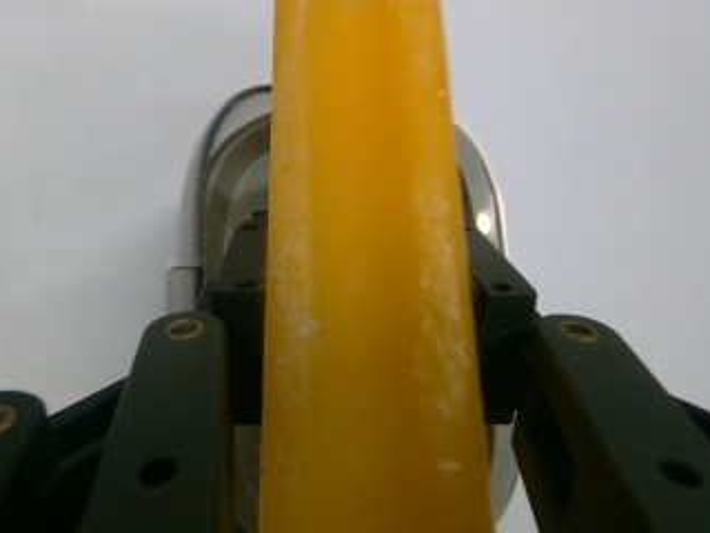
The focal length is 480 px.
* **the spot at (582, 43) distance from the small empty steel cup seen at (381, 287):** not found
